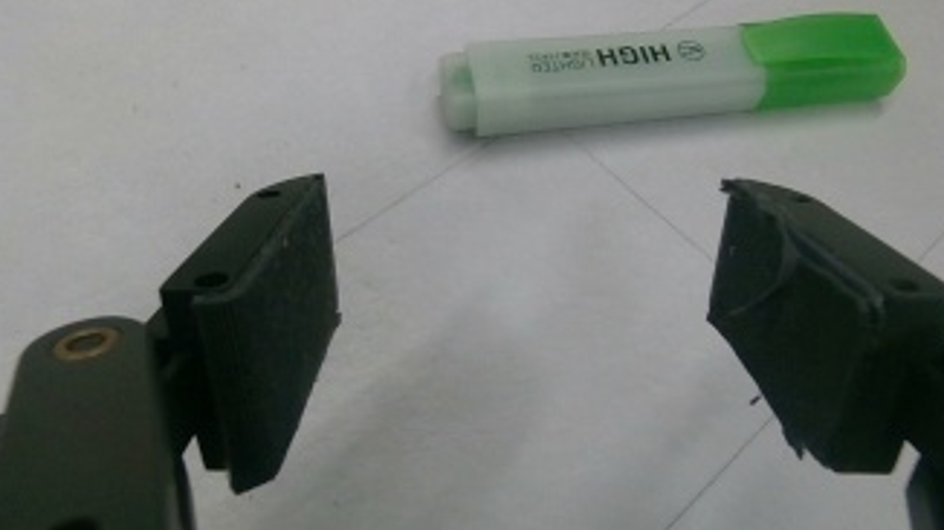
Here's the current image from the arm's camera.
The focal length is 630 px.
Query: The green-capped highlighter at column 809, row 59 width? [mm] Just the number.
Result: 23
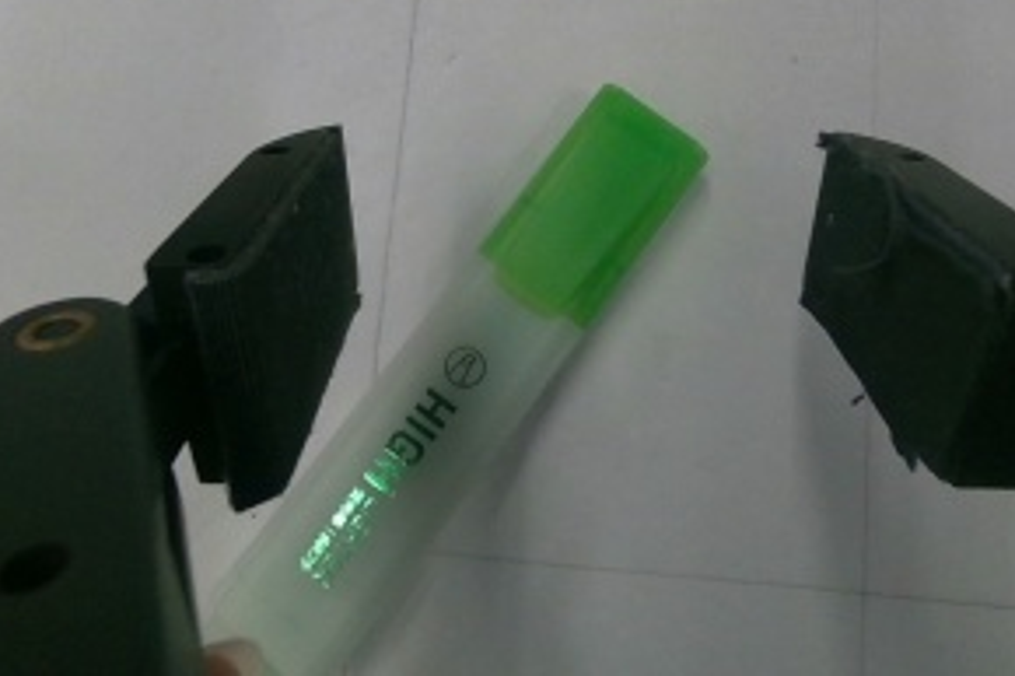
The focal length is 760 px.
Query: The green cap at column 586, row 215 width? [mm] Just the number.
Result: 22
